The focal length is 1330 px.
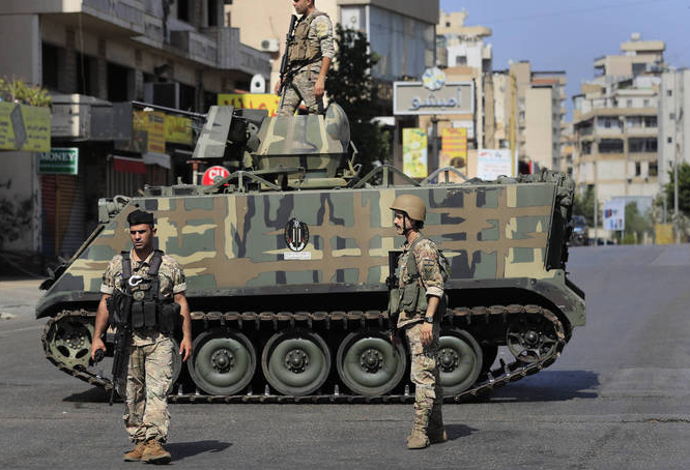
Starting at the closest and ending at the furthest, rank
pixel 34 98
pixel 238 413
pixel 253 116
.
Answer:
pixel 238 413, pixel 253 116, pixel 34 98

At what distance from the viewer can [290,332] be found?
43.1ft

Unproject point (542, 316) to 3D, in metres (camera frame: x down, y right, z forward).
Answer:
(0.79, 1.93, 12.99)

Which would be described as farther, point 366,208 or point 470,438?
point 366,208

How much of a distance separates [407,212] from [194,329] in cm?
388

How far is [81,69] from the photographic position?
37585 millimetres

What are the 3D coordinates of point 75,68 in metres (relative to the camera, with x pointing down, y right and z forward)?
(-4.67, -7.59, 37.30)

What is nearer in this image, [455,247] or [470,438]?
[470,438]

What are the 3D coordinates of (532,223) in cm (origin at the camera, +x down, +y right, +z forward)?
(-12, 184, 1305)

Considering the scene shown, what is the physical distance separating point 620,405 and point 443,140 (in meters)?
57.7

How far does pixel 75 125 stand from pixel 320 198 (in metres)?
23.6

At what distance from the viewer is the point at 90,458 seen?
32.0ft

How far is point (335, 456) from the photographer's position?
973cm

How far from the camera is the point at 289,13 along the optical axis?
65592 millimetres

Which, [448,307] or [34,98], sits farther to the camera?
[34,98]

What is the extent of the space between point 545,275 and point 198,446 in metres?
4.29

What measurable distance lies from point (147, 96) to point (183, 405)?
29.1m

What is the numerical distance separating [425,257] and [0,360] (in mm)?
8438

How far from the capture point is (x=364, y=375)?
42.6ft

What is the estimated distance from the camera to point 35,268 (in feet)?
117

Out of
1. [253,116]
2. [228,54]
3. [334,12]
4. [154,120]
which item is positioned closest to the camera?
[253,116]

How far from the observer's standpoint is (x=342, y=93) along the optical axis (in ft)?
144

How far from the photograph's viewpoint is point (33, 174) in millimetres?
35362
